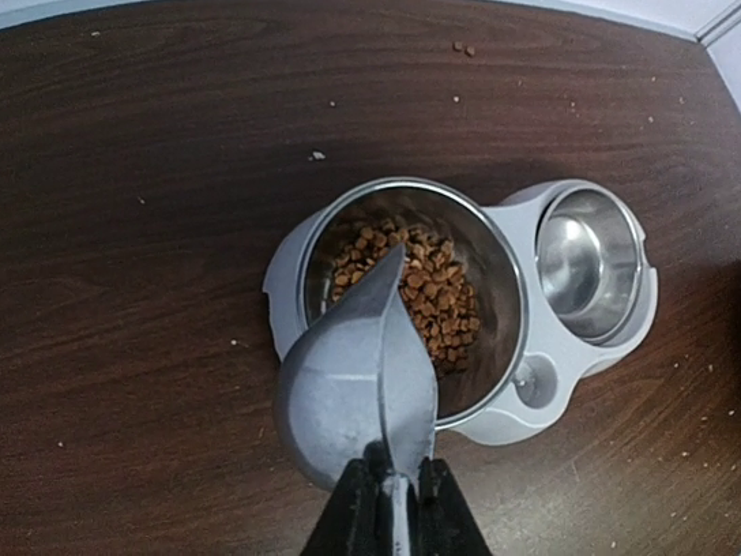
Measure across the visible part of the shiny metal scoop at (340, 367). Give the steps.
Actual size: about 3.8 cm
Opposite edges: (282, 367), (431, 367)
Size in the image = 431 - 282 = 149 px
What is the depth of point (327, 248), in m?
0.25
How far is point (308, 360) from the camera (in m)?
0.11
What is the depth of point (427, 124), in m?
0.36
